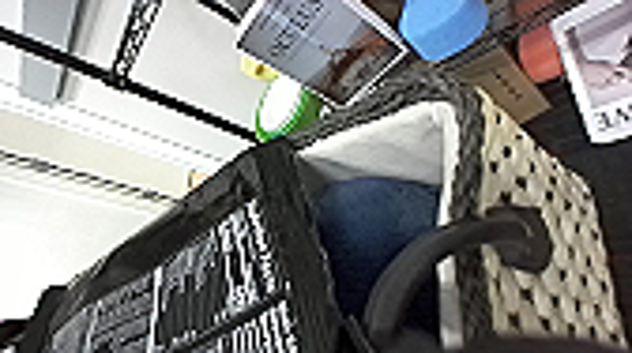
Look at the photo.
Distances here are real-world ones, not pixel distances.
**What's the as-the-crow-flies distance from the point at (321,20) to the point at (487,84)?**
Approx. 357 millimeters

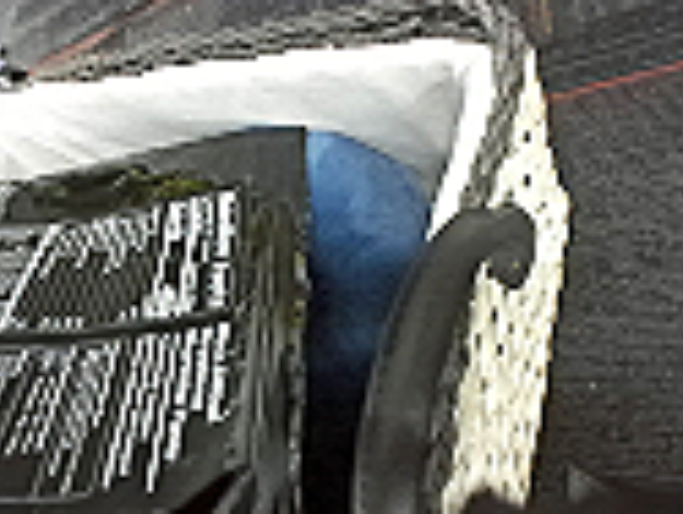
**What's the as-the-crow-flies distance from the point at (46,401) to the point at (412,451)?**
Approx. 134 millimeters

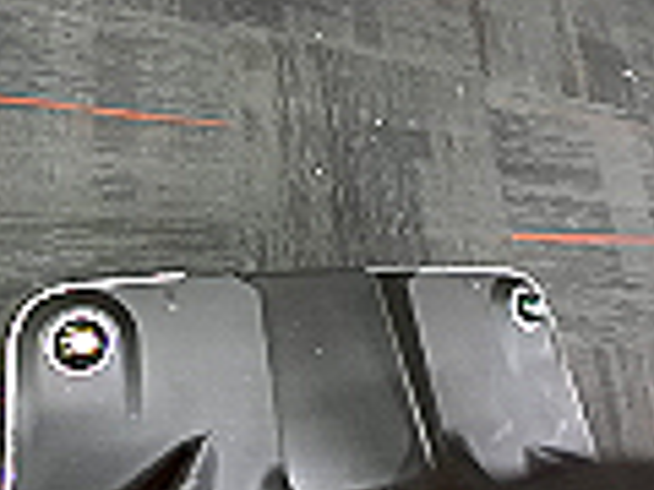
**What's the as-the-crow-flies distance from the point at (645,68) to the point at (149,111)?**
Approx. 1500 millimeters

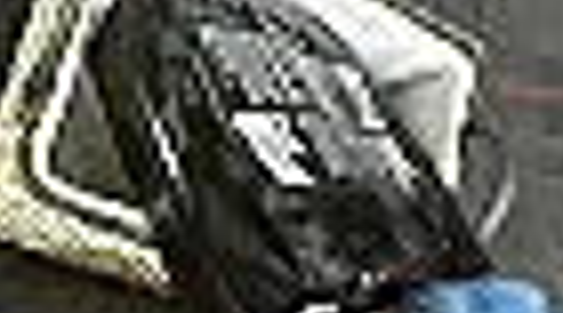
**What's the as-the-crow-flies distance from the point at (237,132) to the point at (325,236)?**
Approx. 85 millimeters

